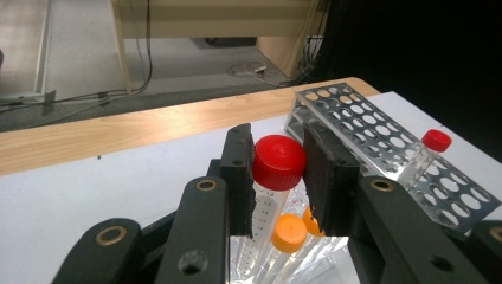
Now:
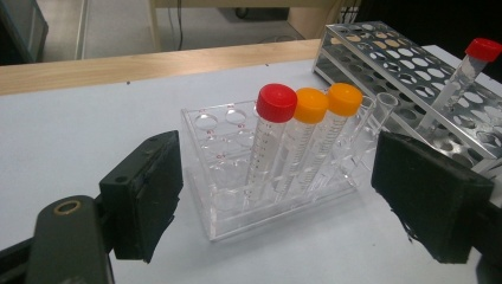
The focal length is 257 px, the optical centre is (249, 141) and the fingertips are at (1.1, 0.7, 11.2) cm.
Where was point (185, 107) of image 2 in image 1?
[161, 183]
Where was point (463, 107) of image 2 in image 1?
[423, 182]
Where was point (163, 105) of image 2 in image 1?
[138, 183]
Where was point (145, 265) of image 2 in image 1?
out of view
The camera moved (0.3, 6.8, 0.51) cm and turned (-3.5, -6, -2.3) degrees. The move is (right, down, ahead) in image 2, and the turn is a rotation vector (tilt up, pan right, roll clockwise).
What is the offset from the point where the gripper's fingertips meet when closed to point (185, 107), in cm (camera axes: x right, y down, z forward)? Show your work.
Same point in image 1: (161, 183)
Lens distortion: small
Without the rotation = (161, 183) rotated by (3.5, 6, 2.3) degrees = (189, 163)
Parallax in y = 163 - 107 = 56 px
Pixels from centre = 163 - 141 = 22 px
Depth = (focal length * move down - pixels from centre * move ahead) / parallax = (257 * 6.8 - 22 * 0.51) / 56 = (1747.6 - 11.22) / 56 = 1736.38 / 56 = 31.0 cm
Right of the camera = (x - centre x) * depth / focal length = (185 - 249) * 31.0 / 257 = -7.7 cm
Down from the camera = (y - centre y) * depth / focal length = (107 - 141) * 31.0 / 257 = -4.1 cm
Offset = (right, down, depth) - fingertips = (-7.7, -4.1, 31.0) - (1.1, 0.7, 11.2) = (-8.8, -4.8, 19.8) cm
Between the fingers? no
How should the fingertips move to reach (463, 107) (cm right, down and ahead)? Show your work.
Same point in image 1: (423, 182)
Lens distortion: small
Without the rotation = (423, 182) rotated by (3.5, 6, 2.3) degrees = (462, 177)
Parallax in y = 177 - 107 = 70 px
Pixels from centre = 177 - 141 = 36 px
Depth = (focal length * move down - pixels from centre * move ahead) / parallax = (257 * 6.8 - 36 * 0.51) / 70 = (1747.6 - 18.36) / 70 = 1729.24 / 70 = 24.7 cm
Right of the camera: about 20.8 cm
Down from the camera: about -3.3 cm
Offset = (right, down, depth) - fingertips = (20.8, -3.3, 24.7) - (1.1, 0.7, 11.2) = (19.7, -4.0, 13.5) cm
Between the fingers? no
